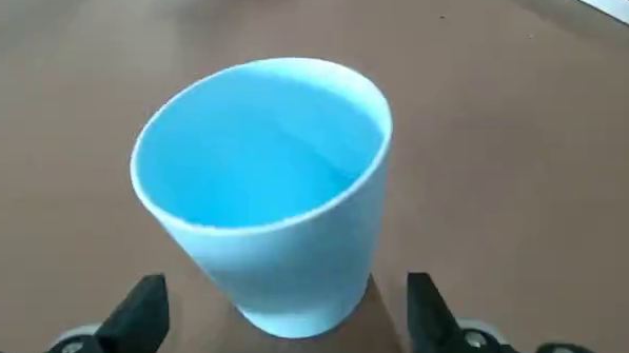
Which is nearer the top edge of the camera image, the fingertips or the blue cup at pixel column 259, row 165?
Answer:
The blue cup at pixel column 259, row 165.
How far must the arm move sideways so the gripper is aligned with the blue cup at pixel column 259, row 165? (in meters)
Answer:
Left 0.013 m.
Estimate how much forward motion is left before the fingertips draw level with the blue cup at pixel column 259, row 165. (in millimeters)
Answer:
About 10 mm.
